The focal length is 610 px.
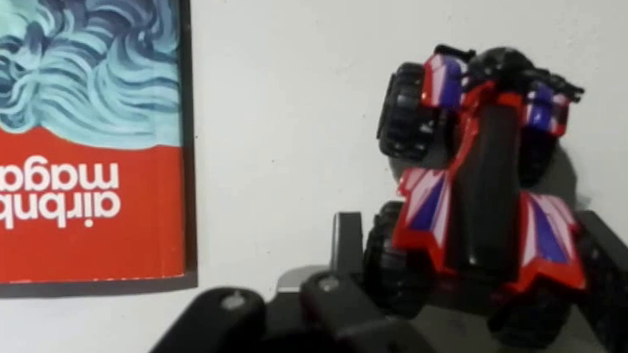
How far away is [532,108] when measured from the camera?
16.0 centimetres

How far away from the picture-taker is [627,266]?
0.128 meters

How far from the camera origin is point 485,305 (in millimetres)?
141

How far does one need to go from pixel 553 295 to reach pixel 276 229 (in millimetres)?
101

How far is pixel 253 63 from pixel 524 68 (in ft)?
0.301

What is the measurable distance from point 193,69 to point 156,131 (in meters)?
0.025

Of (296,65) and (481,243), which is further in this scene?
(296,65)

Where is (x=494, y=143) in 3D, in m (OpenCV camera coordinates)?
(0.045, -0.008, 0.150)

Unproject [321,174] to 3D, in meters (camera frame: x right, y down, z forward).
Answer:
(0.003, -0.001, 0.210)

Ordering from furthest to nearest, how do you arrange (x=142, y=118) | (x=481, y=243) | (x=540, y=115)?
(x=142, y=118)
(x=540, y=115)
(x=481, y=243)

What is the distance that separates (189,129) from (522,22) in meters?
0.119

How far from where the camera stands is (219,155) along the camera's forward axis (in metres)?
0.212

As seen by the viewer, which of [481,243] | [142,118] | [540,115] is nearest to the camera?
[481,243]

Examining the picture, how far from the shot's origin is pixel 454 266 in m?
0.135

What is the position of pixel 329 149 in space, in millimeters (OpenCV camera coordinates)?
(5, -9, 210)

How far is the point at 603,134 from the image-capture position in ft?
0.673

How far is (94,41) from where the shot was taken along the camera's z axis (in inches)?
7.95

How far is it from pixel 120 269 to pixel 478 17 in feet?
0.479

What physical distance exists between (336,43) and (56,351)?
0.468 ft

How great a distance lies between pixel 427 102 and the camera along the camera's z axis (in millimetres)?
170

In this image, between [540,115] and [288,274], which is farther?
[288,274]

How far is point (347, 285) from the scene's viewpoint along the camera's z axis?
12.2cm

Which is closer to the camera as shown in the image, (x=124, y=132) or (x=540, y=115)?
(x=540, y=115)
